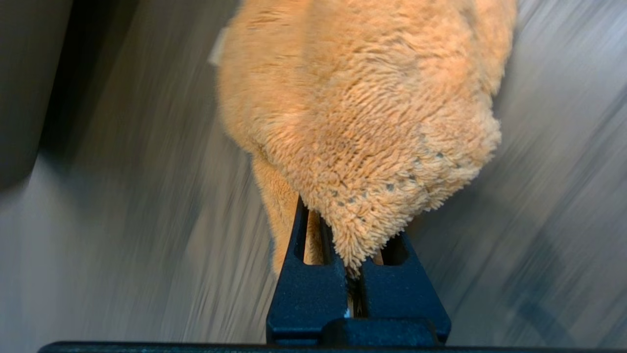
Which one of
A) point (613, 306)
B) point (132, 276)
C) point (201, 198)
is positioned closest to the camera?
point (613, 306)

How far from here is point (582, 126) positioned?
128 mm

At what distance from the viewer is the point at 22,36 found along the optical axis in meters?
0.169

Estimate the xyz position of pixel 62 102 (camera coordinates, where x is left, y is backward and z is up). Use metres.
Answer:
(0.207, -0.256, 0.062)

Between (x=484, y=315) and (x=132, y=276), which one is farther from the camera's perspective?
(x=132, y=276)

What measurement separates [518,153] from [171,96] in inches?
7.11

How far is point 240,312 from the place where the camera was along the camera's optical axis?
18.3cm

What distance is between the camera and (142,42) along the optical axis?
18.4cm

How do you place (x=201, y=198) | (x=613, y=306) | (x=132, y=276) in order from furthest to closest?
(x=132, y=276) > (x=201, y=198) > (x=613, y=306)

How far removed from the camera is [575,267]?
0.132 metres

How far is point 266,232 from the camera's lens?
156 mm

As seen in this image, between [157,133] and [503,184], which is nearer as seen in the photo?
[503,184]

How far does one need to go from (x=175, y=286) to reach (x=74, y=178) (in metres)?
0.151

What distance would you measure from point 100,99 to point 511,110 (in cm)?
25.6

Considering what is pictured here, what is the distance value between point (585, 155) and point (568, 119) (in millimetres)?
16

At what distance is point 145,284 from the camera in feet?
0.795

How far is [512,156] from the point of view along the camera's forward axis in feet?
0.454

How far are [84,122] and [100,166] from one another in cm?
3.7

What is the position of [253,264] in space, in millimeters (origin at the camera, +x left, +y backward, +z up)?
(33, -168, -46)

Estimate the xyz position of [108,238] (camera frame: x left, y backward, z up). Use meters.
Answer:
(0.173, -0.262, -0.050)

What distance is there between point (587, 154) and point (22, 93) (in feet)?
0.996

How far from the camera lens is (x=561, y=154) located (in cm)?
13.2

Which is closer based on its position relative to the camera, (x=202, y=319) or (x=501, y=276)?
(x=501, y=276)
